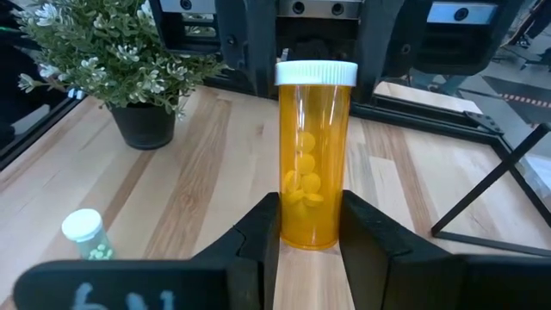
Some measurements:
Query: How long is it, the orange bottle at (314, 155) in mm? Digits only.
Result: 61
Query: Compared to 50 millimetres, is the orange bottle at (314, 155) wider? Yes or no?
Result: No
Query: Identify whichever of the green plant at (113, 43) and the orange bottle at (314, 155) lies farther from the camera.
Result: green plant
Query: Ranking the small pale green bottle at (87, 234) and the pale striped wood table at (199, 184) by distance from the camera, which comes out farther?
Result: pale striped wood table
